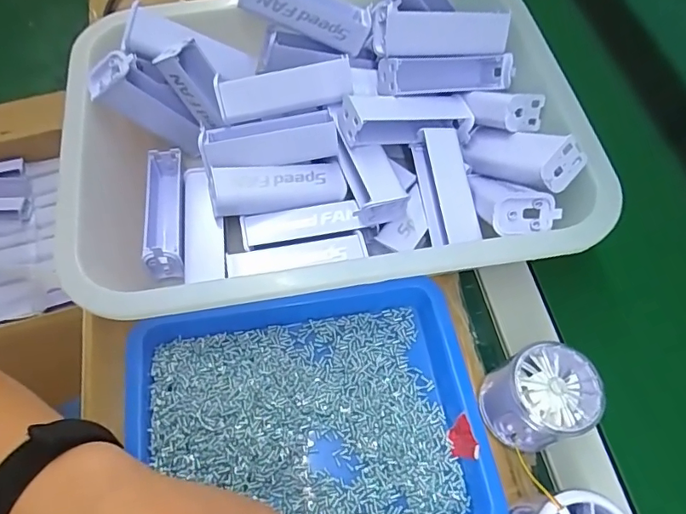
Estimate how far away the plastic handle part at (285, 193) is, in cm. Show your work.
Edge pixels: (209, 193), (347, 186)
True span ≈ 10.5 cm
Apparent span = √((347 - 209)² + (193 - 186)²) = 138 px
Focal length ≈ 510 px
Depth = focal length × true span / apparent span = 510 × 10.5 / 138 = 38.8 cm
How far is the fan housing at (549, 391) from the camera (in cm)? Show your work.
Edge pixels: (483, 419), (598, 373)
True span ≈ 7.8 cm
Apparent span = √((598 - 483)² + (419 - 373)²) = 124 px
Depth = focal length × true span / apparent span = 510 × 7.8 / 124 = 32.1 cm
